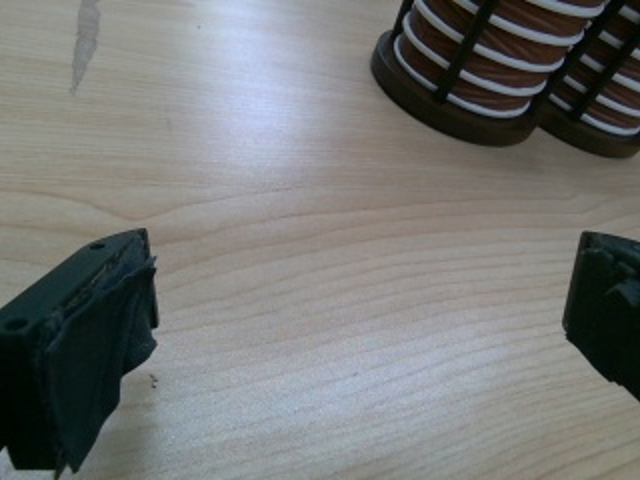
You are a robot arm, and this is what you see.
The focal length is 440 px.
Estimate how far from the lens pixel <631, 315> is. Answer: Around 7.6 cm
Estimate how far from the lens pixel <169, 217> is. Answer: Around 14.6 cm
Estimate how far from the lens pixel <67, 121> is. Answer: Around 16.0 cm
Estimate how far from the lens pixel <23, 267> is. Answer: Around 12.0 cm
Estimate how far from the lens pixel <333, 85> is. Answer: Around 23.4 cm
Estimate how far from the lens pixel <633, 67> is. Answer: Around 24.3 cm
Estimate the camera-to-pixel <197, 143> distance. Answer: Around 17.4 cm
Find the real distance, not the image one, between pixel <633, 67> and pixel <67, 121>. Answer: Around 28.7 cm
